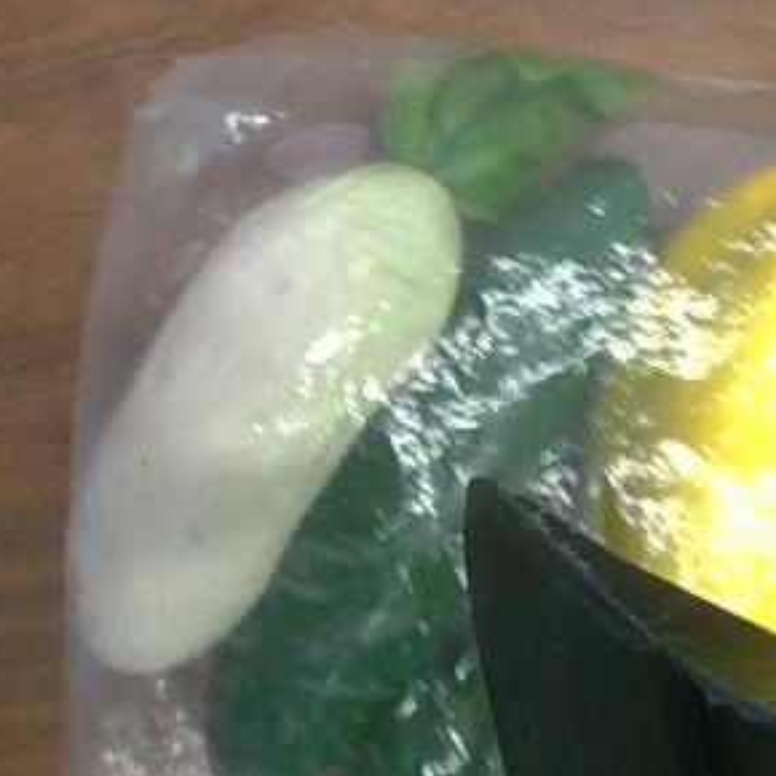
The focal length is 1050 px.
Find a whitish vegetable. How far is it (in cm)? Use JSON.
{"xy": [314, 303], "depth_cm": 21.6}
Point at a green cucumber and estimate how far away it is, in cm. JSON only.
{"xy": [362, 598], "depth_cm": 21.8}
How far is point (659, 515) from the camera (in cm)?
20.5
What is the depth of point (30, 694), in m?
0.28
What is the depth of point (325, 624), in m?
0.22
